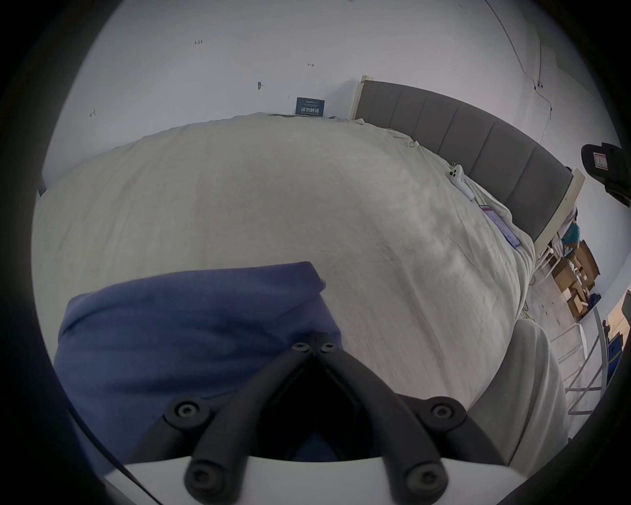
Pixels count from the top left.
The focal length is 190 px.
Depth ordering question: the surface at x=338, y=220 in front of the surface at x=337, y=133 relative to the camera?
Yep
Say whether the surface at x=360, y=267 is located less than 8 centimetres from the camera that shot this.
Nope
How far does the camera sit from the surface at x=295, y=98 in centimeters?
Roughly 81.0 centimetres from the viewpoint.
Who's closer to the camera, the surface at x=345, y=134 or the surface at x=388, y=374?
The surface at x=388, y=374 is nearer the lens.
Please estimate how far the surface at x=388, y=374 lies from the surface at x=295, y=98. In centimeters, please.
The distance is about 119.7 centimetres.
Find the depth of the surface at x=367, y=402. In centimeters, please.
Around 5.0 centimetres.
